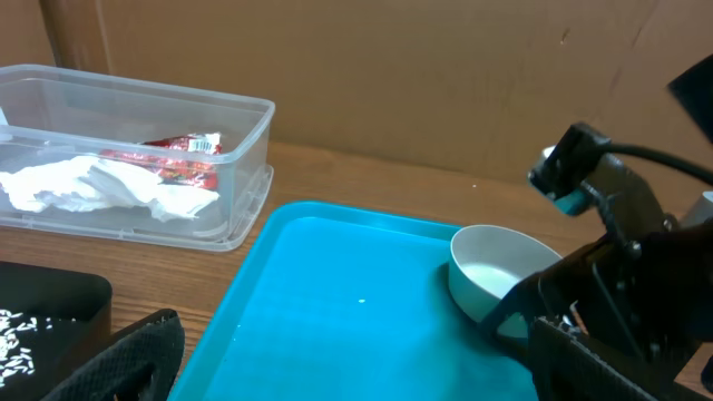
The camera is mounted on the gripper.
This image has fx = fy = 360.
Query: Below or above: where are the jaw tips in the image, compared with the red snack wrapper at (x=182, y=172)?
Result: The jaw tips appear below the red snack wrapper at (x=182, y=172) in the image.
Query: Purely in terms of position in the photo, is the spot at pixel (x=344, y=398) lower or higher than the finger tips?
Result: The spot at pixel (x=344, y=398) is lower in the photo.
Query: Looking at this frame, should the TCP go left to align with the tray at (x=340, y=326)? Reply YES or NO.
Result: YES
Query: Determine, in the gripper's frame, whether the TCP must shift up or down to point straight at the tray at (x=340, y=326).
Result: To aim directly at the tray at (x=340, y=326), the end effector must shift, in its own frame, down.
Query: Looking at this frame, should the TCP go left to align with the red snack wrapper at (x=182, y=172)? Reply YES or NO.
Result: YES
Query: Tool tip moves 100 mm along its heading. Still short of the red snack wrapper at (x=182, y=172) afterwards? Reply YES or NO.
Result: YES
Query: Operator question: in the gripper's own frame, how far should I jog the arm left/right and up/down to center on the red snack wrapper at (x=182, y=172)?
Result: It's 15.6 cm to the left and 4.5 cm down.
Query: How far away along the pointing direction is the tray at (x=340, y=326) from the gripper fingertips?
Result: Something like 15.2 cm.
